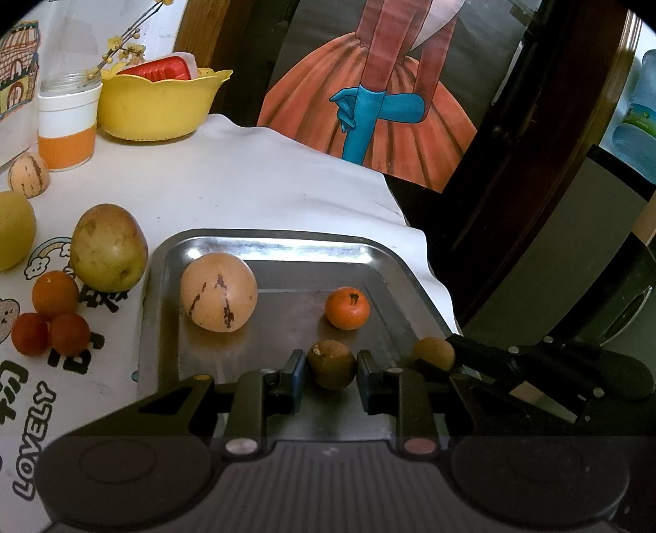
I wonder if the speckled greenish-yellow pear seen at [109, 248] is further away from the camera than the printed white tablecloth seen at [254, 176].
Nope

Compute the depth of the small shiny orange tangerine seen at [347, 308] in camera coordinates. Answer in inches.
Approx. 8 in

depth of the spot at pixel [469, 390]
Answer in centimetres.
Approx. 8 cm

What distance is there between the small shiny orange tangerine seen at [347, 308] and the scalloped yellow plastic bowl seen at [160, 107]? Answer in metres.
Approx. 0.32 m

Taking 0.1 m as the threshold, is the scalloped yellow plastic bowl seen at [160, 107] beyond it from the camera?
Yep

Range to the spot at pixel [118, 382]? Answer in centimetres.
Approx. 12 cm

